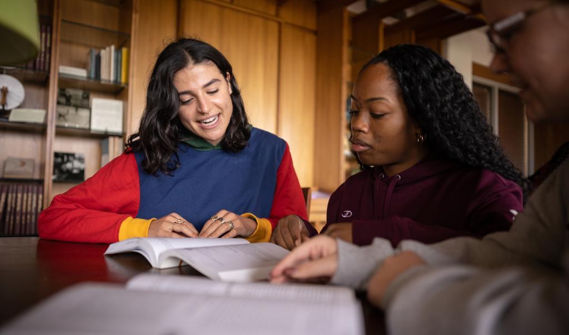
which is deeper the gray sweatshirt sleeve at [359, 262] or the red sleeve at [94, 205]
I think the red sleeve.
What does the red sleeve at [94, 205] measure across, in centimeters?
The red sleeve at [94, 205]: about 17.0 cm.
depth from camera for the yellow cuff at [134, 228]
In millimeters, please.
Maybe 1358 mm.
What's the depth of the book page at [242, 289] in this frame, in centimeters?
That's 76.4 cm.
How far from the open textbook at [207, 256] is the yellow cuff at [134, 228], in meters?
Approximately 0.429 m.
